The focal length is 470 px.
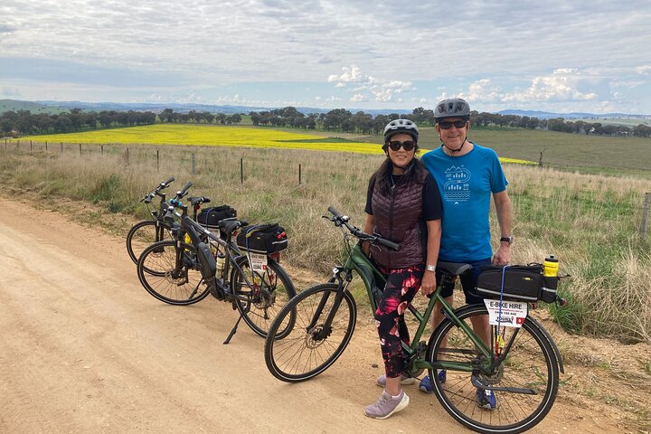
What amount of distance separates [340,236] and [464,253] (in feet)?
13.1

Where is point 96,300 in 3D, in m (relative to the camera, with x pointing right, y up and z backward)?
(-2.45, -0.89, -5.05)

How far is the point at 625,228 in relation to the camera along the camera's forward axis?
29.7 feet

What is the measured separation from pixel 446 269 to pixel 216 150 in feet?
104

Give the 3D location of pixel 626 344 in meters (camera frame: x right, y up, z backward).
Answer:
(2.63, -1.12, -4.12)

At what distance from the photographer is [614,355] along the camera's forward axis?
12.7 feet

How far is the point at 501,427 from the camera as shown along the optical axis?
2920 millimetres

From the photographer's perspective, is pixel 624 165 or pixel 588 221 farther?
pixel 624 165

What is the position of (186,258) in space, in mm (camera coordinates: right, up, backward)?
(-1495, -443, -5082)

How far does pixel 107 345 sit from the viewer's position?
3996mm

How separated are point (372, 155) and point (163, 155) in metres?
13.5

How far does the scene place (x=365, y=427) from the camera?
2959 mm

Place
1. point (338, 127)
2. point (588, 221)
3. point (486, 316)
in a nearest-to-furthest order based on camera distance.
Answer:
point (486, 316), point (588, 221), point (338, 127)

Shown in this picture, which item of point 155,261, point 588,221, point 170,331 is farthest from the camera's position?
point 588,221

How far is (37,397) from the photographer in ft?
10.5

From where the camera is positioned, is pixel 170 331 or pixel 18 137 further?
pixel 18 137

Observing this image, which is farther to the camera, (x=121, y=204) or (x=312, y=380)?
(x=121, y=204)

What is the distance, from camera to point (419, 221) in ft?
10.1

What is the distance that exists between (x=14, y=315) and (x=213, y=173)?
511 inches

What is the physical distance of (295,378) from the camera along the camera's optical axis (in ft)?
11.5

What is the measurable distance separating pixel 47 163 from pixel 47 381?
14.8 m

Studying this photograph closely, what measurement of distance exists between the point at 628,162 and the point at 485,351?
174ft

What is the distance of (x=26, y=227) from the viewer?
851cm
